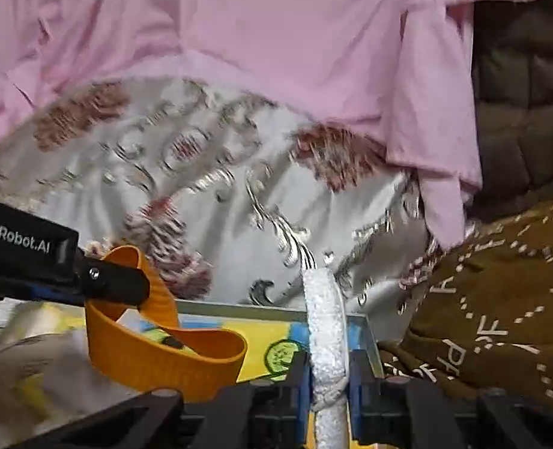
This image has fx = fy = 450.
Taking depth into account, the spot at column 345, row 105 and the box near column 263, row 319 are 19.6 inches apart.
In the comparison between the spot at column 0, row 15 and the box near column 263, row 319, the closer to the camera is the box near column 263, row 319.
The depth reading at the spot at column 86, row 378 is 10.2 inches.
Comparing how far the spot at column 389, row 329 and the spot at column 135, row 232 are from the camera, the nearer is the spot at column 389, row 329.
